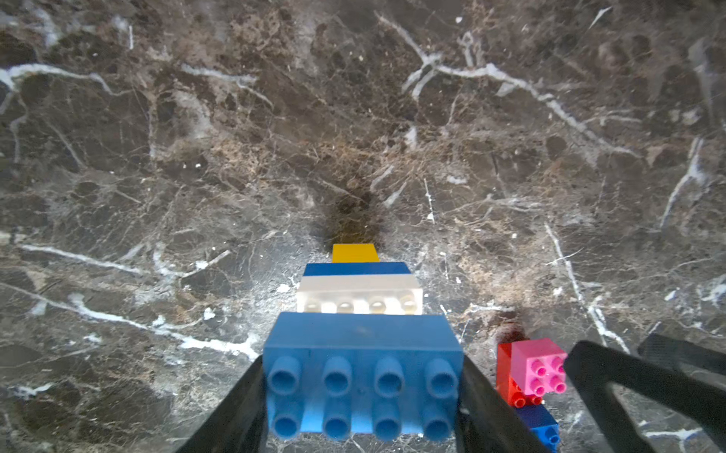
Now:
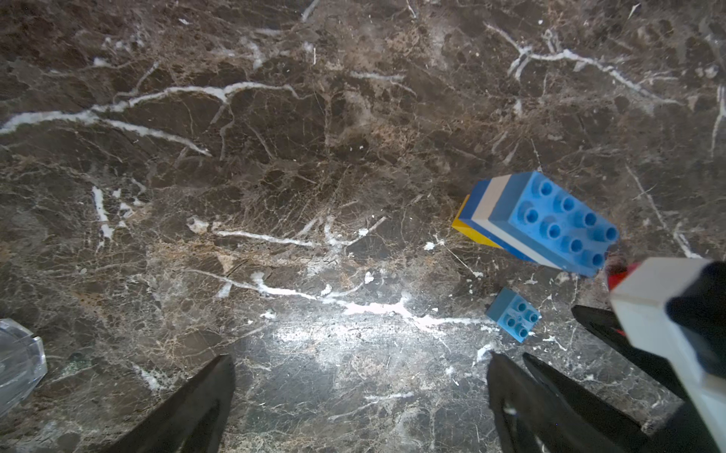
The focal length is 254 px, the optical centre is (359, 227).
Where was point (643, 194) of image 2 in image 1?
[560, 259]
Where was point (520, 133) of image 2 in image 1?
[410, 169]
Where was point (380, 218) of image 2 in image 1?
[223, 251]
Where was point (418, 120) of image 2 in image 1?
[274, 139]
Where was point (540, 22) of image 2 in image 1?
[458, 20]
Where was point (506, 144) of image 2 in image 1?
[389, 182]
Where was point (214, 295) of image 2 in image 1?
[27, 311]
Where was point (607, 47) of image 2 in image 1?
[550, 67]
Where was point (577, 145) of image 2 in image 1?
[486, 192]
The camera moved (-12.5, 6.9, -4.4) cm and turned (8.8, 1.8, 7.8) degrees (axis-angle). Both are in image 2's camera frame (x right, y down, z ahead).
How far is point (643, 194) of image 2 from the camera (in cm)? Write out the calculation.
In image 1: (560, 259)
Lens distortion: small
Without the rotation = (560, 259) rotated by (-8.8, -1.8, -7.8) degrees = (557, 271)
Disparity in x = 557 - 643 = -86 px
Pixels from centre = 557 - 359 = 198 px
Depth = (focal length · move right - pixels from centre · move ahead) / disparity = (254 · (-12.5) - 198 · (-4.4)) / (-86) = (-3175 - (-871.2)) / (-86) = -2303.8 / (-86) = 26.8 cm
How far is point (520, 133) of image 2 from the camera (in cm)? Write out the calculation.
In image 1: (410, 169)
Lens distortion: small
Without the rotation = (410, 169) rotated by (-8.8, -1.8, -7.8) degrees = (395, 203)
Disparity in x = 395 - 520 = -125 px
Pixels from centre = 395 - 359 = 36 px
Depth = (focal length · move right - pixels from centre · move ahead) / disparity = (254 · (-12.5) - 36 · (-4.4)) / (-125) = (-3175 - (-158.4)) / (-125) = -3016.6 / (-125) = 24.1 cm
